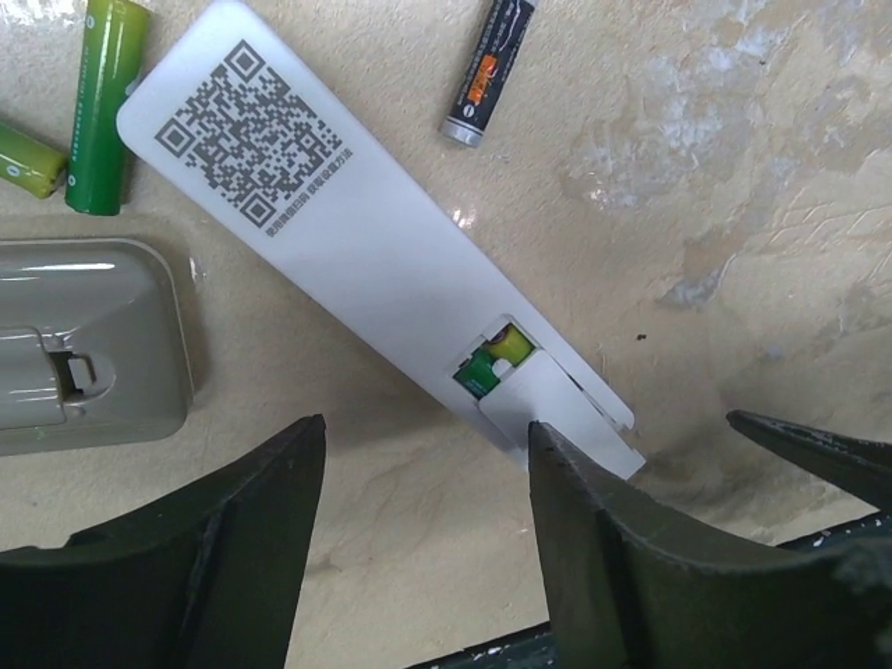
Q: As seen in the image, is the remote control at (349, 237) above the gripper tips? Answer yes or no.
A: yes
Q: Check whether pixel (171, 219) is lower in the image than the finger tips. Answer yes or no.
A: no
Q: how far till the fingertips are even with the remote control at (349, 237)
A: 15 mm
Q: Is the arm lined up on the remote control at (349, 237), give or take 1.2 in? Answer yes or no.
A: no
